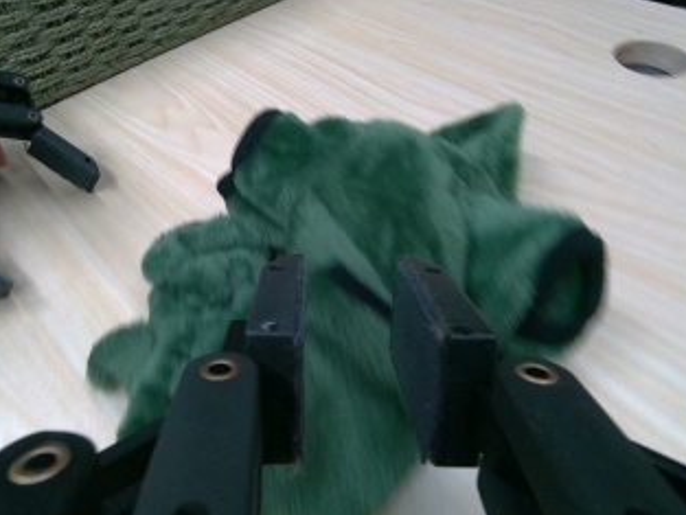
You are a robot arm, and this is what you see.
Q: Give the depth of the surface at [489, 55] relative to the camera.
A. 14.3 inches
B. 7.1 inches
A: A
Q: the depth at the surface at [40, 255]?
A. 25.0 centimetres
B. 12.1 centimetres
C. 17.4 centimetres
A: A
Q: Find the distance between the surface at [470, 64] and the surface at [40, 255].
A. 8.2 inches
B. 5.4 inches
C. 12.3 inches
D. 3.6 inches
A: C
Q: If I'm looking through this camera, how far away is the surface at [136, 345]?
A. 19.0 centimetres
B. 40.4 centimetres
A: A
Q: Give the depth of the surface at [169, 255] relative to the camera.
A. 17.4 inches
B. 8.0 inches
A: B
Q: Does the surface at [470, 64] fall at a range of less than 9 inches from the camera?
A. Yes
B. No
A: B
